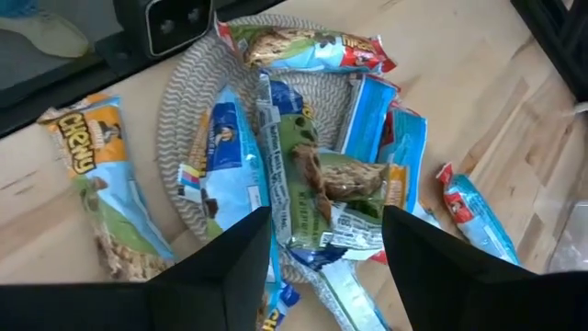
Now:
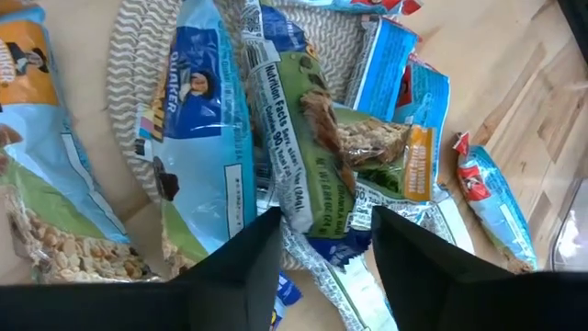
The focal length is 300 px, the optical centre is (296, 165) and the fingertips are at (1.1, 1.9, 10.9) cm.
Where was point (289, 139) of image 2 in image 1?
[281, 179]
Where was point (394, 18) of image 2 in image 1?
[377, 74]
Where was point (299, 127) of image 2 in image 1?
[289, 170]
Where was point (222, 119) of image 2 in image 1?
[242, 156]
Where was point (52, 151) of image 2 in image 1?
[125, 193]
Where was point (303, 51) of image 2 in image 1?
[300, 113]
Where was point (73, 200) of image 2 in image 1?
[138, 227]
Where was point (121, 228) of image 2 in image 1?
[168, 248]
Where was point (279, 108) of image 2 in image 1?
[277, 157]
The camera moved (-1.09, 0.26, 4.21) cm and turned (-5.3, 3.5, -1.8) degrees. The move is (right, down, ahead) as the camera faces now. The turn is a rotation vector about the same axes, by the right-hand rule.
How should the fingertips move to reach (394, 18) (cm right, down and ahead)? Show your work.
Same point in image 1: (377, 74)
Lens distortion: small
Without the rotation = (377, 74) rotated by (5.3, -3.5, 1.8) degrees = (363, 47)
Disparity in x = 363 - 394 = -31 px
Pixels from centre = 363 - 296 = 67 px
Depth = (focal length · move right - pixels from centre · move ahead) / disparity = (300 · (-1.09) - 67 · 4.21) / (-31) = (-327 - 282.07) / (-31) = -609.07 / (-31) = 19.6 cm
Right of the camera = (x - centre x) · depth / focal length = (394 - 296) · 19.6 / 300 = 6.4 cm
Down from the camera = (y - centre y) · depth / focal length = (18 - 165) · 19.6 / 300 = -9.6 cm
Offset = (right, down, depth) - fingertips = (6.4, -9.6, 19.6) - (1.1, 1.9, 10.9) = (5.3, -11.5, 8.7) cm
Between the fingers? no
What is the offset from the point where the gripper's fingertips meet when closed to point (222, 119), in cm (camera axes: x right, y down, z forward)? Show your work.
Same point in image 1: (242, 156)
Lens distortion: small
Without the rotation = (242, 156) rotated by (5.3, -3.5, 1.8) degrees = (223, 126)
Disparity in y = 126 - 119 = 7 px, too small to triangulate
Depth ≈ 9.2 cm
Right of the camera = (x - centre x) · depth / focal length = (222 - 296) · 9.2 / 300 = -2.3 cm
Down from the camera = (y - centre y) · depth / focal length = (119 - 165) · 9.2 / 300 = -1.4 cm
Offset = (right, down, depth) - fingertips = (-2.3, -1.4, 9.2) - (1.1, 1.9, 10.9) = (-3.4, -3.3, -1.7) cm
Between the fingers? no
